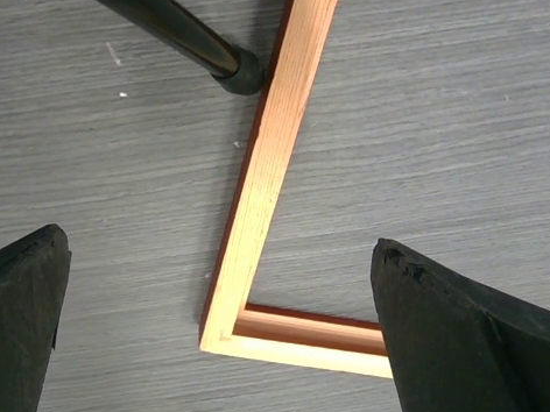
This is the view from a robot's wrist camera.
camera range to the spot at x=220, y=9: 20.7 centimetres
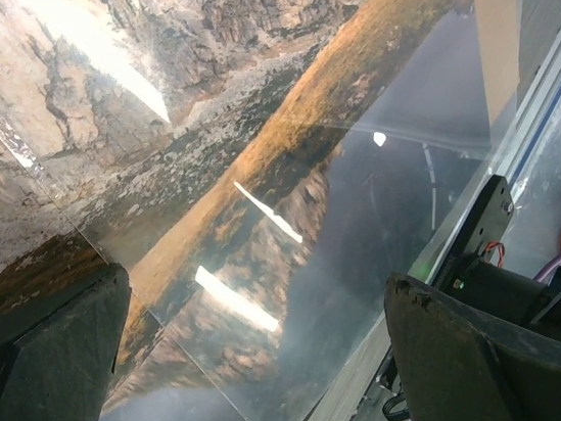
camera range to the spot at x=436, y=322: 10.3 centimetres
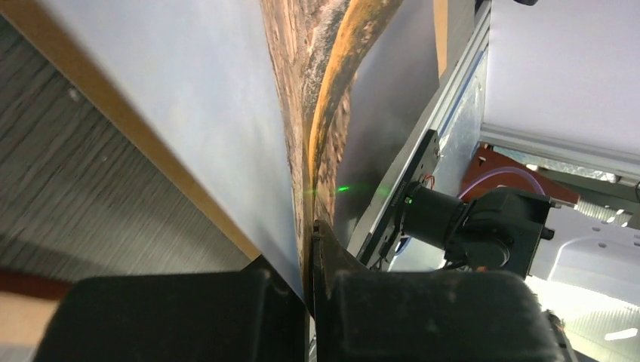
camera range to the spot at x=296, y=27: 15.6 centimetres
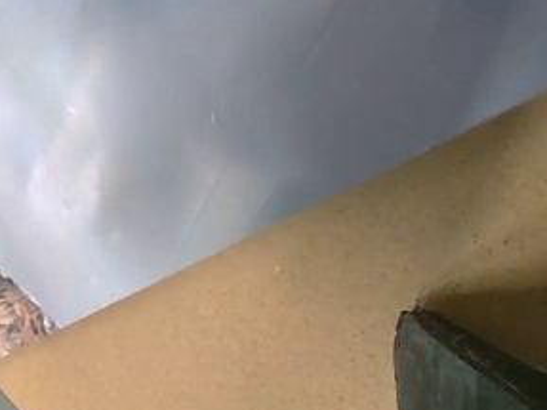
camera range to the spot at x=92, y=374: 24.9 centimetres
